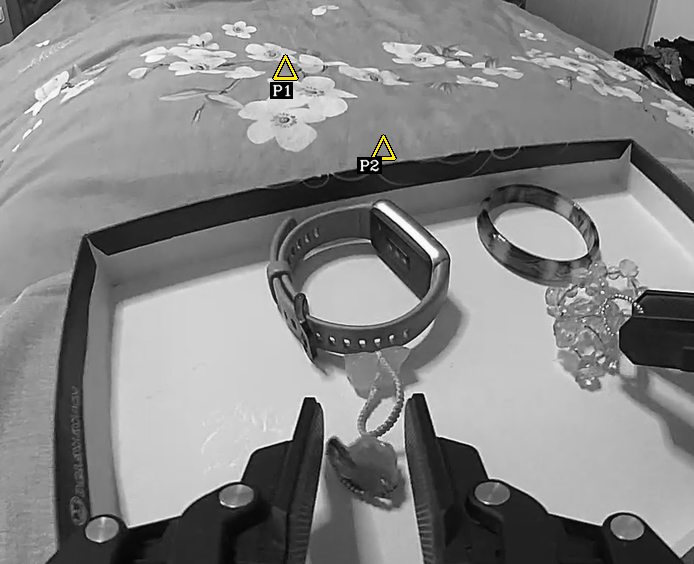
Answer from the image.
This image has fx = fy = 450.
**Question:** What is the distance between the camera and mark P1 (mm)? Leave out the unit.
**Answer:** 505

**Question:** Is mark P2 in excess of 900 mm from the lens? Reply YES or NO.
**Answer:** NO

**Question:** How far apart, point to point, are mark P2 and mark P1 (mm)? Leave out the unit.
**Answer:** 216

